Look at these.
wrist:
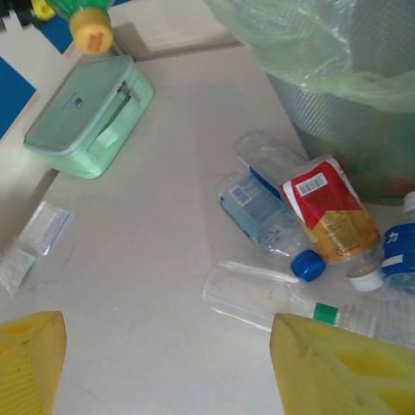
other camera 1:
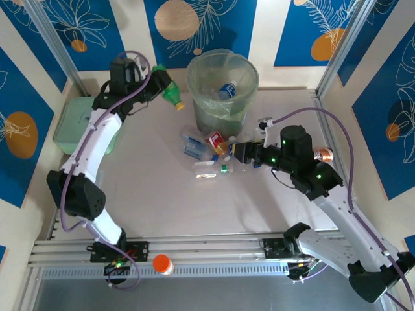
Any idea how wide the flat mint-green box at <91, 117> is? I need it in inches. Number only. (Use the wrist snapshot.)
10.8

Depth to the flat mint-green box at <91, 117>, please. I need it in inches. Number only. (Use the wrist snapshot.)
25.4

